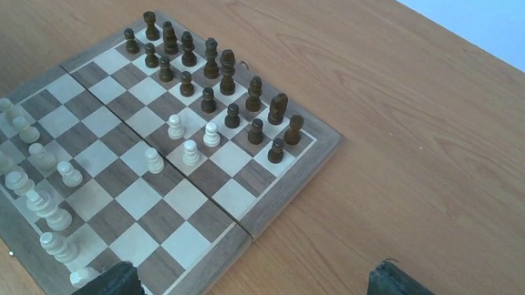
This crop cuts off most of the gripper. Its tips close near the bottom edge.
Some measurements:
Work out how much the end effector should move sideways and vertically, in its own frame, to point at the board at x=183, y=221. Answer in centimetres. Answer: The in-plane displacement from the gripper axis to the board at x=183, y=221 amounts to 6.2 cm left and 11.4 cm down.
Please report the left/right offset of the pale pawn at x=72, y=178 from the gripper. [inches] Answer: To line the gripper up with the pale pawn at x=72, y=178, it needs to move 6.3 in left.
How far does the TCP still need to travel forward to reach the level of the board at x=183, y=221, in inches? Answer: Along the tool axis, the board at x=183, y=221 sits beyond the tool tip by 7.1 in.
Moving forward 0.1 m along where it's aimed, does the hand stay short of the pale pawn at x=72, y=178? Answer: Yes
